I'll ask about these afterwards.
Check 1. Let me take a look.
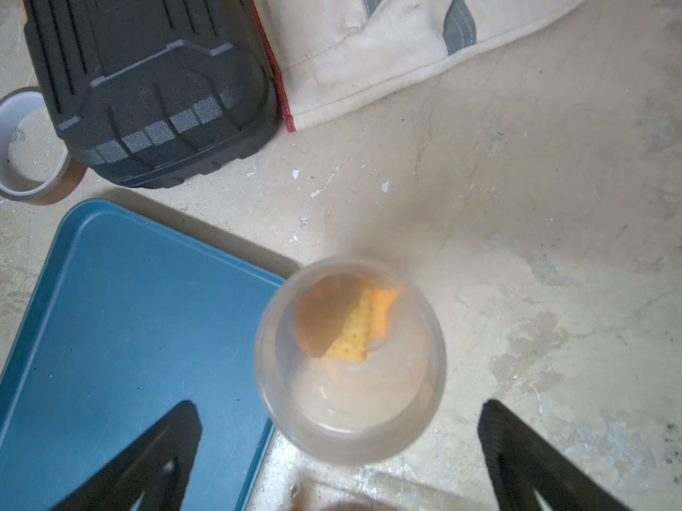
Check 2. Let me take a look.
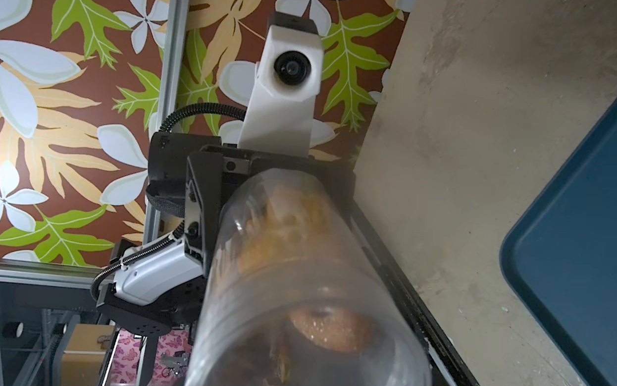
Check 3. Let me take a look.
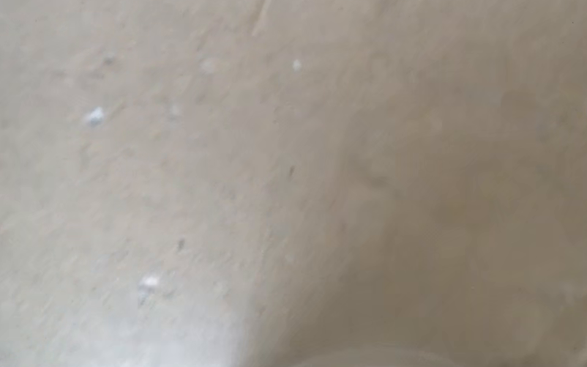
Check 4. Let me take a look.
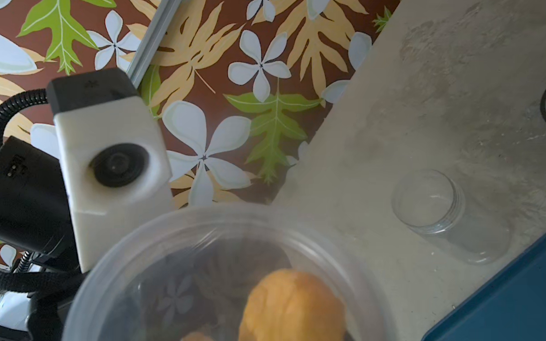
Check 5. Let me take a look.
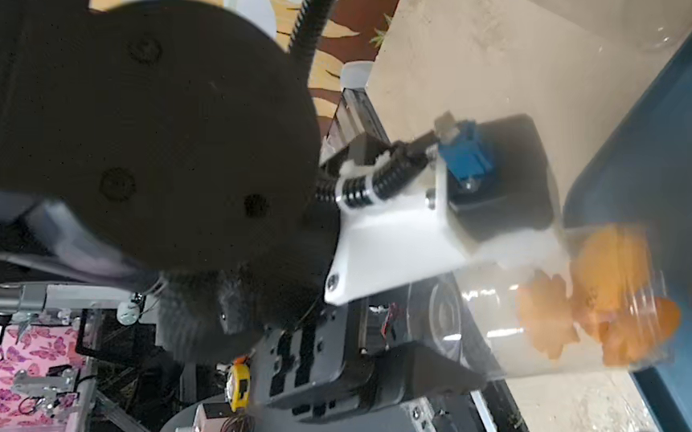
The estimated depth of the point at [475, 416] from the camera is 16.9in.
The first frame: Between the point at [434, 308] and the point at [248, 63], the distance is 7.7in.
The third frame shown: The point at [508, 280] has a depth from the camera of 3.4in.
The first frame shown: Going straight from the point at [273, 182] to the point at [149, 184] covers 3.6in.
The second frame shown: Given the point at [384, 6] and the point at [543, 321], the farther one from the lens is the point at [384, 6].
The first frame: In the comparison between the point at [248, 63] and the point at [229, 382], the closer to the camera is the point at [248, 63].
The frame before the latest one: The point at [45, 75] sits 19.3in from the camera.
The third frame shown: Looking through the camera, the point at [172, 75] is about 3.8in away.
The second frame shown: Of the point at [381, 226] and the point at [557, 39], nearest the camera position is the point at [557, 39].
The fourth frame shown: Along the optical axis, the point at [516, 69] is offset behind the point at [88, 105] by 14.2in.
